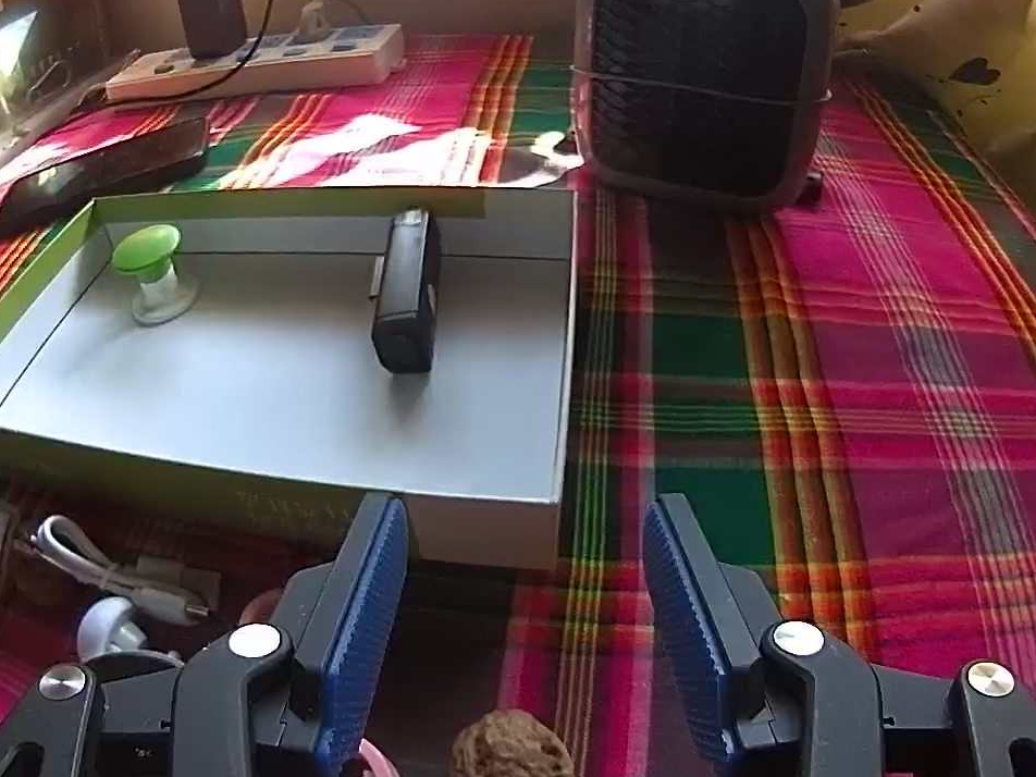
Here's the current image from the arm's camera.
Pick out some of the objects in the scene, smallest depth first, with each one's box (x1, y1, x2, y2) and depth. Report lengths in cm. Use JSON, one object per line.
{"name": "white charging cable", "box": [33, 515, 209, 626], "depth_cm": 16.1}
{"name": "black rectangular device", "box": [371, 209, 441, 374], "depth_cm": 22.1}
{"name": "green and white knob", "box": [111, 224, 198, 325], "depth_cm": 24.7}
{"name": "white power strip", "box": [104, 24, 404, 104], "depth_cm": 43.4}

